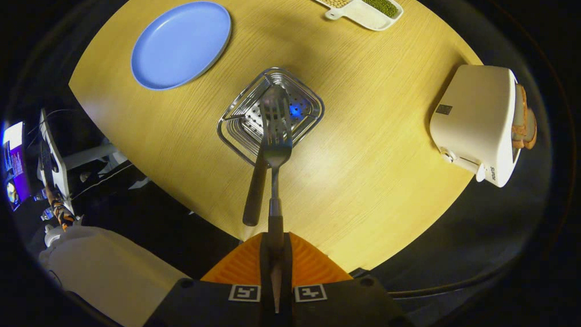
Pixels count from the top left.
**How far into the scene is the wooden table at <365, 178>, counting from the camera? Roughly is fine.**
It's about 0.30 metres away.

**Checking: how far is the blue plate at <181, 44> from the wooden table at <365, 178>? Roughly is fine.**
Roughly 0.41 metres.

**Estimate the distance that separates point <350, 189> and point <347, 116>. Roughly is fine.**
Roughly 0.14 metres.

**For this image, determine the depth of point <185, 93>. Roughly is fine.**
0.25 metres or so.

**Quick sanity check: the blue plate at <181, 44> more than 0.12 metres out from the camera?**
yes

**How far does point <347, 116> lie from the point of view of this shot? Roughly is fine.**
Around 0.26 metres.

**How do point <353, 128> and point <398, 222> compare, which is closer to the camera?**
Point <353, 128> sits closer.

